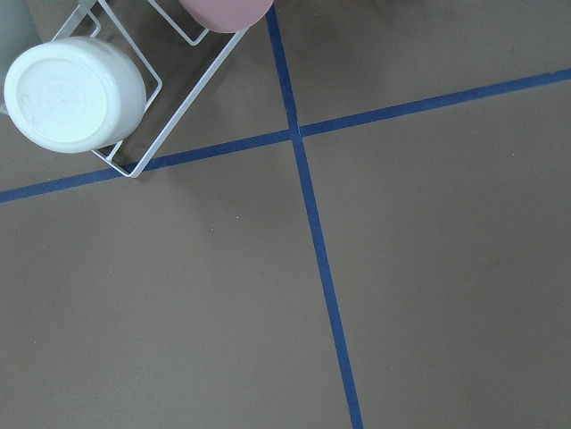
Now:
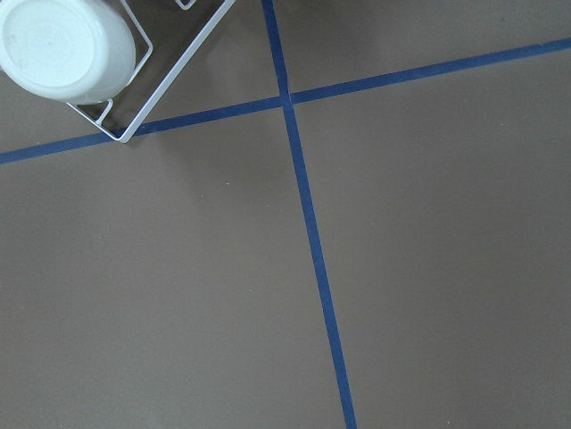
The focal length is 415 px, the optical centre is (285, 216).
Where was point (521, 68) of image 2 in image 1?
[531, 97]
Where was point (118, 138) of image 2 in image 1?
[128, 173]
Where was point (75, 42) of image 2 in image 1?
[88, 98]
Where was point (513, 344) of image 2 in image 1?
[528, 375]
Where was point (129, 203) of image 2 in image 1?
[140, 237]
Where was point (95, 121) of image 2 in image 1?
[105, 158]
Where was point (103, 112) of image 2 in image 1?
[114, 148]
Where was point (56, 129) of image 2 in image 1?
[67, 165]
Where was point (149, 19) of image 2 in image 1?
[158, 55]
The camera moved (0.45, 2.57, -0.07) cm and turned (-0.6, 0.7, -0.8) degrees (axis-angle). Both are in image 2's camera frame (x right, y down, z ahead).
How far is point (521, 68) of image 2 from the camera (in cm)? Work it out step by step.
Same point in image 1: (531, 97)
Lens distortion: small
Without the rotation = (531, 97) rotated by (0.6, -0.7, 0.8) degrees = (527, 97)
Parallax in y = 97 − 68 = 29 px
Pixels from centre = 97 − 216 = -119 px
Depth = (focal length × move down − pixels from centre × move ahead) ÷ parallax = (415 × 2.57 − (-119) × (-0.07)) ÷ 29 = (1066.55 − 8.33) ÷ 29 = 1058.22 ÷ 29 = 36.5 cm
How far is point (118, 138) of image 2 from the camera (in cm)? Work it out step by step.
Same point in image 1: (128, 173)
Lens distortion: small
Without the rotation = (128, 173) rotated by (0.6, -0.7, 0.8) degrees = (123, 166)
Parallax in y = 166 − 138 = 28 px
Pixels from centre = 166 − 216 = -50 px
Depth = (focal length × move down − pixels from centre × move ahead) ÷ parallax = (415 × 2.57 − (-50) × (-0.07)) ÷ 28 = (1066.55 − 3.5) ÷ 28 = 1063.05 ÷ 28 = 38.0 cm
